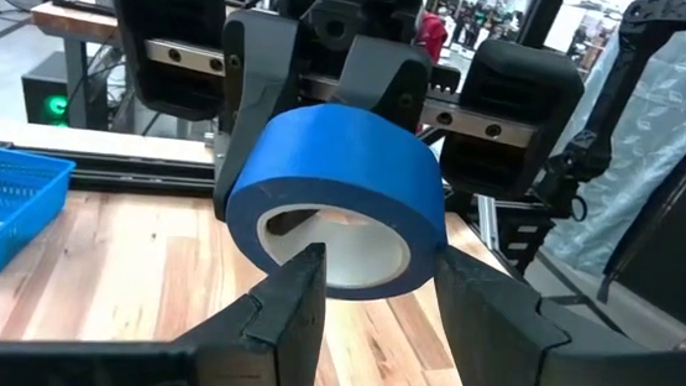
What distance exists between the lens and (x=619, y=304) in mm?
1982

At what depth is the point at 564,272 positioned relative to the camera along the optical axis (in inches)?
85.63

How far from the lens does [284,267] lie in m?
0.089

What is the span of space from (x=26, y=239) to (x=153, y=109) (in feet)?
1.117

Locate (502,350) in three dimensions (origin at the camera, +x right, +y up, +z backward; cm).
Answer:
(2.8, -2.8, -7.0)

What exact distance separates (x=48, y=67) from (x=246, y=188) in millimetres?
2230

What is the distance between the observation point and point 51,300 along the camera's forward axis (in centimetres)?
37.2

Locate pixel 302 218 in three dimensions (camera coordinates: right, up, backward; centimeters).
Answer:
(-1.2, -0.8, -12.3)

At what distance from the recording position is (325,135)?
0.099 metres

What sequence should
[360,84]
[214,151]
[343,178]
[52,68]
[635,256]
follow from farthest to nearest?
[635,256] > [52,68] > [214,151] > [360,84] > [343,178]

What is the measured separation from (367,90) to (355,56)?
0.014 metres

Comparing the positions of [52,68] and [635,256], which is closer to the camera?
[52,68]

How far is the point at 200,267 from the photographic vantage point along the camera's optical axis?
1.498ft

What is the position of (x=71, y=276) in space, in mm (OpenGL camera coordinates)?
(-274, -84, -401)

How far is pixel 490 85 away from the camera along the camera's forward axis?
16.2 centimetres

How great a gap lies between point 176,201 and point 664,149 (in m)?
2.223

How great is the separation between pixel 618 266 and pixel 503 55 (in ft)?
7.971

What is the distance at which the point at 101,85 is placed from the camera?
1732 mm

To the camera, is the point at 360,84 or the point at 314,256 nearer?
the point at 314,256

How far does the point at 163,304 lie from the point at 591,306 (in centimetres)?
211.7

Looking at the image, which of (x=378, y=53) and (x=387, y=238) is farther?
(x=378, y=53)

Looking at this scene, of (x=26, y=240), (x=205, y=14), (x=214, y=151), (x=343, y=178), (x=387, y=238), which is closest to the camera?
(x=343, y=178)

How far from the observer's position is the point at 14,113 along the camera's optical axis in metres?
2.266
